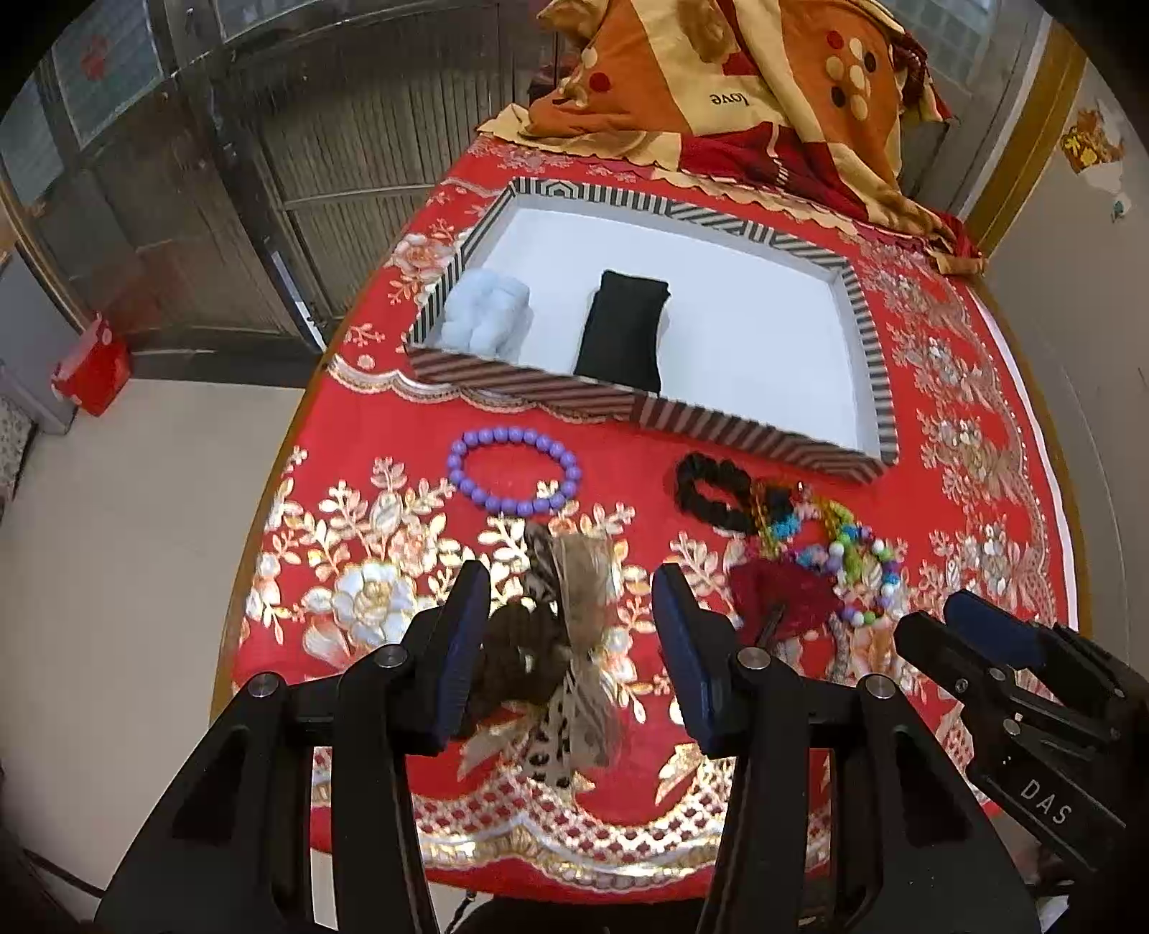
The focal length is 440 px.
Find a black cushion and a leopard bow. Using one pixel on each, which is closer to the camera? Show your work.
Black cushion: pixel (623, 333), depth ≈ 27.0 cm
Leopard bow: pixel (574, 631), depth ≈ 19.1 cm
Compare the depths: 19.1 < 27.0
Closer to the camera: leopard bow
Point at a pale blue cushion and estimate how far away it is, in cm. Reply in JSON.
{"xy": [487, 317], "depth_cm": 26.0}
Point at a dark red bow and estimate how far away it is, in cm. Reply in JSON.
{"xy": [787, 597], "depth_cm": 20.9}
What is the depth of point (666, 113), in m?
0.430
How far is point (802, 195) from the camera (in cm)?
43.7
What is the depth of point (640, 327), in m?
0.272
